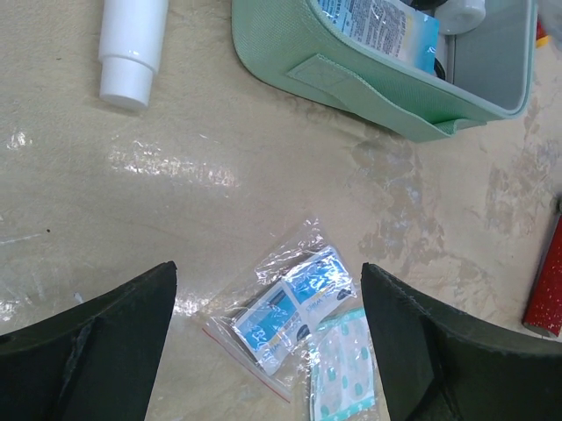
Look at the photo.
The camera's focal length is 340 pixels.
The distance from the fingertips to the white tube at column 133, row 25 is 14.7 cm.
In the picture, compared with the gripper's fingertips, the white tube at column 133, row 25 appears higher.
